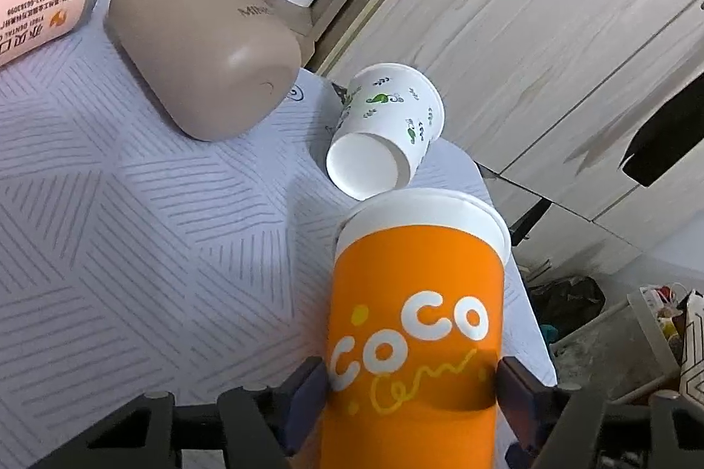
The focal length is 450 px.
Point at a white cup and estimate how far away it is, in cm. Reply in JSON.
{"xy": [394, 114], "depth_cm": 25.4}
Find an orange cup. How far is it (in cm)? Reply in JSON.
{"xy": [420, 257], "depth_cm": 14.8}
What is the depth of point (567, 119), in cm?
72.1
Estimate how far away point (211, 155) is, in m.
0.216
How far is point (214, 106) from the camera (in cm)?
19.1
